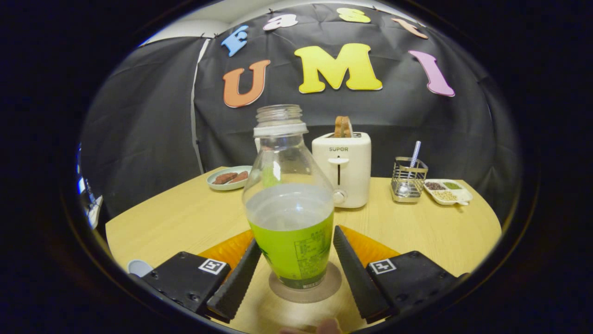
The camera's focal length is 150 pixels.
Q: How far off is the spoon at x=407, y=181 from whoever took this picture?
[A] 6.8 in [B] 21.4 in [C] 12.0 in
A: C
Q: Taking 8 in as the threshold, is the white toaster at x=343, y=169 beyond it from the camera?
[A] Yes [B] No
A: A
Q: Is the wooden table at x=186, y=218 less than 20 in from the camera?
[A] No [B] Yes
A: B
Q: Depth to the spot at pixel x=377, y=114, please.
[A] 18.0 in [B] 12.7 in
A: A
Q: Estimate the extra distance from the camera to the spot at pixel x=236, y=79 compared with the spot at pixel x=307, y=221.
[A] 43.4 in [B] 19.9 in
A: B
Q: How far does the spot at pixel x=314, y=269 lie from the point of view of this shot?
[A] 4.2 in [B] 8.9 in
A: A
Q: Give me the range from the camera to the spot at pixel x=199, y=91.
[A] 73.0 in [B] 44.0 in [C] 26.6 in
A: C
